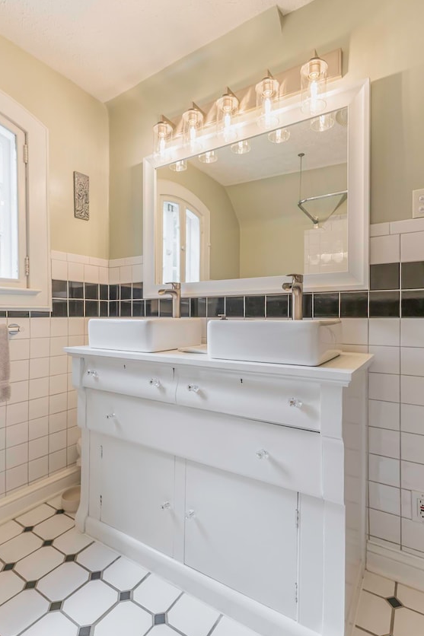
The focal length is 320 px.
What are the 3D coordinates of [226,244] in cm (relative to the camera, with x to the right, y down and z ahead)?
(7, -37, 162)

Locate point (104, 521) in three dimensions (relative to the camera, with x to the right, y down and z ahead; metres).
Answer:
(-0.47, 0.90, 1.44)

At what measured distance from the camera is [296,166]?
145 cm

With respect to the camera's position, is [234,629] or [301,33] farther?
[301,33]

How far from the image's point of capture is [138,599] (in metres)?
1.15

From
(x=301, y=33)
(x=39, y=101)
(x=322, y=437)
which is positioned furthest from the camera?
(x=39, y=101)

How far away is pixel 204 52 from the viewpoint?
1673 mm

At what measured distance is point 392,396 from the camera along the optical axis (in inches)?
49.9

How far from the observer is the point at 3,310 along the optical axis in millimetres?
1604

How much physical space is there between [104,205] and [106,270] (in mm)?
426

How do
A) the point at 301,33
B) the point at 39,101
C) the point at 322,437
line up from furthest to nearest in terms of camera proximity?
the point at 39,101, the point at 301,33, the point at 322,437

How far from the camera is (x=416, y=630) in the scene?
1.05 metres

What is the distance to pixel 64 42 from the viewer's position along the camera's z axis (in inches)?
65.1

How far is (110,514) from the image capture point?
4.64 feet

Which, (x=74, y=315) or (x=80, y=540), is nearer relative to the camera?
(x=80, y=540)

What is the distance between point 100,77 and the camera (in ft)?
6.16

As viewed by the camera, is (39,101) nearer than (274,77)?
No

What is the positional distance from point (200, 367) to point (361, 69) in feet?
4.40

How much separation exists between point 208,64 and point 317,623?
2335 mm

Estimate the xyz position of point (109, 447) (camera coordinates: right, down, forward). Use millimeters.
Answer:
(-442, 563, 1413)

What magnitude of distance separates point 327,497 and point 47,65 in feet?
7.96

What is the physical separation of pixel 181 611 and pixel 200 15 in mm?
2443

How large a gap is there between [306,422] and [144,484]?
29.8 inches
